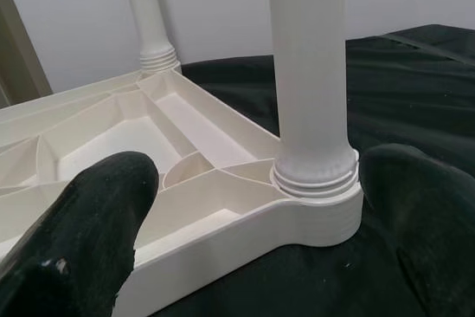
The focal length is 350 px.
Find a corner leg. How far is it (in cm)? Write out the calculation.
Pixel: (308, 54)
Opposite edges: (274, 61), (344, 59)
Size in the image = sqrt((344 - 274)^2 + (61 - 59)^2) = 70 px
True size: about 3.7 cm
Distance from the camera = focal length * true size / size in the image = 350 * 3.7 / 70 = 18.5 cm
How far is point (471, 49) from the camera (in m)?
0.529
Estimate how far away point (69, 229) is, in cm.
6.2
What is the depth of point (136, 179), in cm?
8.6
